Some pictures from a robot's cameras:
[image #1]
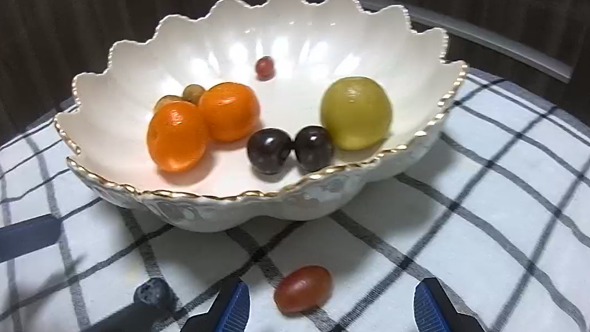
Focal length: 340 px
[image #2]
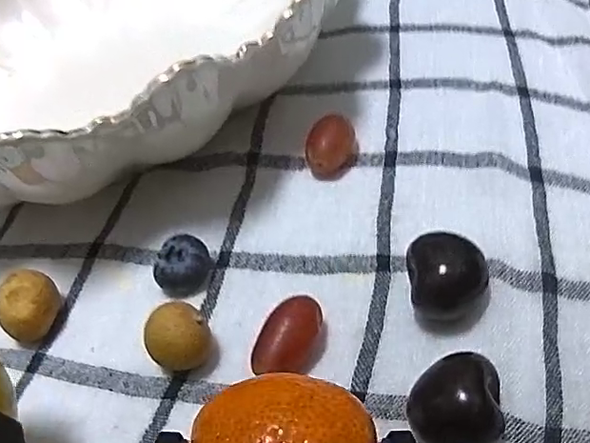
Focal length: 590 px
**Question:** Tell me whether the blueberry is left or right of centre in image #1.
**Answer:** Left

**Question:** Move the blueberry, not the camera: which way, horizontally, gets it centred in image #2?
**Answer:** Right

